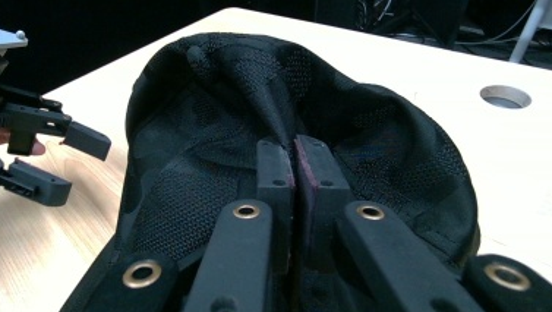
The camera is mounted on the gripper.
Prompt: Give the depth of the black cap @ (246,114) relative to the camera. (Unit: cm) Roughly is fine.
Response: 12 centimetres

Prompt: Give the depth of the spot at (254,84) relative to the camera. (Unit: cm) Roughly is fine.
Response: 11 centimetres

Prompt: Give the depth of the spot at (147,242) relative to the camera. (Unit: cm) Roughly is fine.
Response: 9 centimetres

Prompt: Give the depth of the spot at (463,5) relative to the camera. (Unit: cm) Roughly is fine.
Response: 146 centimetres

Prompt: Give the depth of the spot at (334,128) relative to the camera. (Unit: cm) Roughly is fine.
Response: 14 centimetres

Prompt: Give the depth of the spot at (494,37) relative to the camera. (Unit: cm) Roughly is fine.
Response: 178 centimetres

